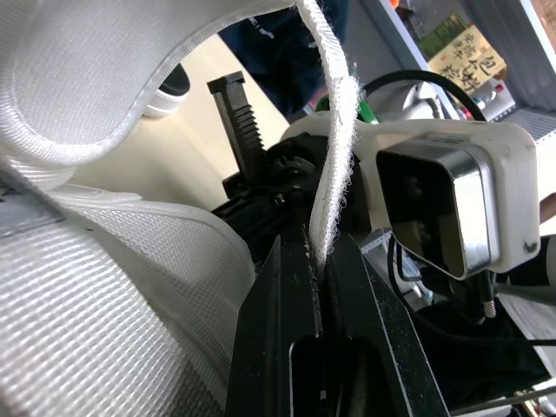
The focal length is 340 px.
depth of the white strap at column 334, row 155
Roughly is fine. Use a full sentence.
The camera sees the white strap at column 334, row 155 at a depth of 78 millimeters.

How much more distant than pixel column 342, row 135 is pixel column 91, row 129? Roughly is fine. Use a full sentence.
Behind pixel column 342, row 135, at a greater camera distance, sits pixel column 91, row 129, by 22 millimeters.

Depth reading at pixel column 42, row 148? Roughly is fine. Use a full sentence.
The z-distance from the camera to pixel column 42, row 148 is 88 millimeters.

distance the white strap at column 334, row 155 and pixel column 524, row 247
Roughly is fine. Use a full sentence.
The actual distance between the white strap at column 334, row 155 and pixel column 524, row 247 is close to 67 millimeters.

depth of pixel column 103, row 89
Roughly is fine. Tell me briefly.
Pixel column 103, row 89 is at a depth of 94 millimeters.

Looking at this photo, what's the depth of pixel column 7, row 76? Roughly is fine. Tell me briefly.
The camera depth at pixel column 7, row 76 is 76 millimeters.

Out of pixel column 524, row 247 and pixel column 197, row 159, which is closer in? Use a full sentence.
Pixel column 524, row 247 and pixel column 197, row 159 differ in depth, and the closer of them is pixel column 524, row 247.

